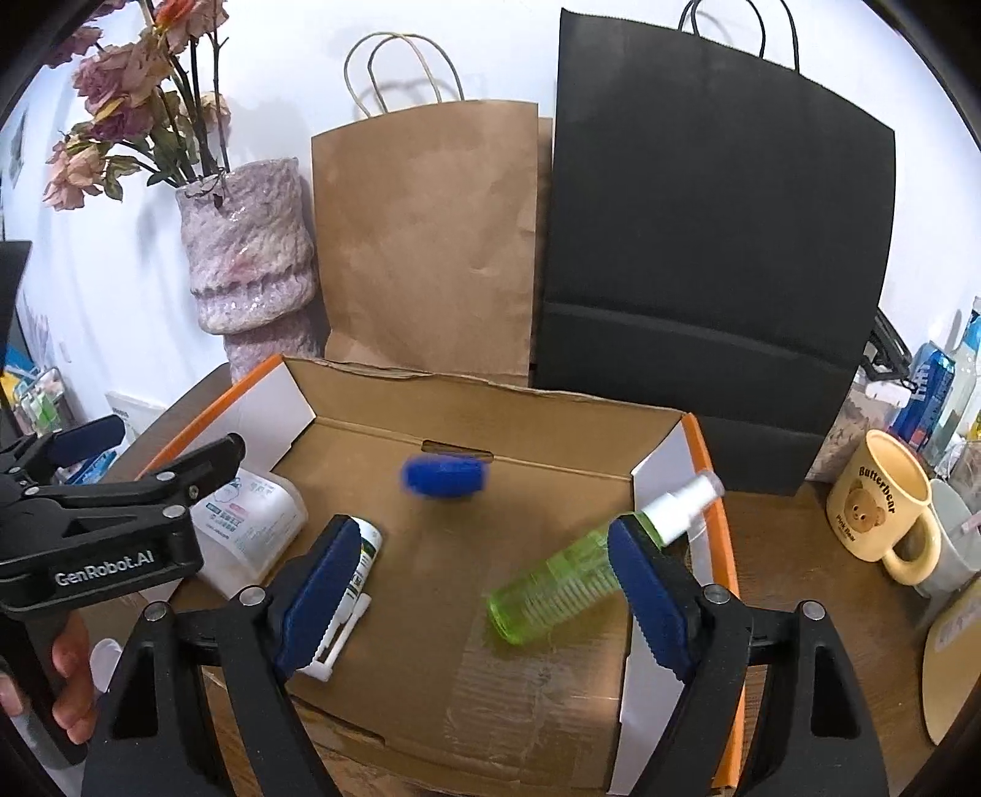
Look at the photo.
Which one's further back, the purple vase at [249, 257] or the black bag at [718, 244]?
the purple vase
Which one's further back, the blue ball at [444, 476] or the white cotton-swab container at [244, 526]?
the blue ball
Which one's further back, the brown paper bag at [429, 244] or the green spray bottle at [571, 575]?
the brown paper bag
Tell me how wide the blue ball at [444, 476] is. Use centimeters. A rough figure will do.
3 cm
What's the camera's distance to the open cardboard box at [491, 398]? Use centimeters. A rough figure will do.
26 cm
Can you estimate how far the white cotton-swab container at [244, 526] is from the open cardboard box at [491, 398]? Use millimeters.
179 mm
